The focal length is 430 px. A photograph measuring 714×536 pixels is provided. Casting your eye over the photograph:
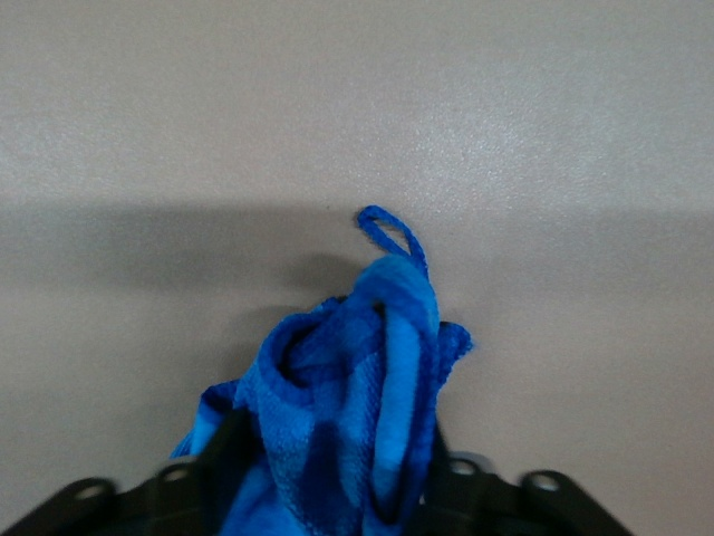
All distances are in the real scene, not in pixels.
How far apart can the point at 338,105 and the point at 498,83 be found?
56 millimetres

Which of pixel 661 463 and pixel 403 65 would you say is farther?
pixel 661 463

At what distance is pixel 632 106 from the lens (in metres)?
0.151

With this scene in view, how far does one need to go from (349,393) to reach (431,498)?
1.40 inches

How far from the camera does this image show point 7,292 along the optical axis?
0.155m

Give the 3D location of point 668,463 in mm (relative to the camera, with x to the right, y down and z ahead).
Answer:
(126, 79, 174)

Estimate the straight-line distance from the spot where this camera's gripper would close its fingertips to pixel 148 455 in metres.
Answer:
0.072

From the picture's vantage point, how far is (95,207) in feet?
0.495

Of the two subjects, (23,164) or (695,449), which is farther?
(695,449)

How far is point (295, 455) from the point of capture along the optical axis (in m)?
0.120

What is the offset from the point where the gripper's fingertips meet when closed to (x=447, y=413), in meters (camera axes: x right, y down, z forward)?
(0.045, -0.004, 0.003)

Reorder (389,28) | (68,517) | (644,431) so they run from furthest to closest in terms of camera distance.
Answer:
(644,431)
(389,28)
(68,517)

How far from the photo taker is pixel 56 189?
0.491ft

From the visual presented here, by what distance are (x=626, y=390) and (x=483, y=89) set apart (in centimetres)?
12.7

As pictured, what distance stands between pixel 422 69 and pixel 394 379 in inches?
4.06

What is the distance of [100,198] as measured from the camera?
15.1 cm

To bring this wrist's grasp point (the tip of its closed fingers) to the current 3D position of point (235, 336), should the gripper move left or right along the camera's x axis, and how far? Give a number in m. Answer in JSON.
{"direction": "left", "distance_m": 0.035}

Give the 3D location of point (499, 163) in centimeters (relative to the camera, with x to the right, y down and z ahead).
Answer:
(5.0, -3.8, 15.3)

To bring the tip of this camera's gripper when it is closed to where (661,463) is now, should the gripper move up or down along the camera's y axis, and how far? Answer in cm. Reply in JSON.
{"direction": "down", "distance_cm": 1.9}

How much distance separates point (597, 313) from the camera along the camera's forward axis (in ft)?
0.534

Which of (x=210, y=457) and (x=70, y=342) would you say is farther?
(x=70, y=342)

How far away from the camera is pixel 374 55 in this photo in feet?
0.479

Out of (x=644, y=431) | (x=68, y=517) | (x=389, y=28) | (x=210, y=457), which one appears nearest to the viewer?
(x=68, y=517)

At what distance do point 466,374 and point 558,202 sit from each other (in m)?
0.072

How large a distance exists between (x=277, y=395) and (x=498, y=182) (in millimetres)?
104

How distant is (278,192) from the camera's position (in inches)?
5.99

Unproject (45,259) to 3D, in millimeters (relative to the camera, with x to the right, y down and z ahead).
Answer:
(-113, -4, 153)
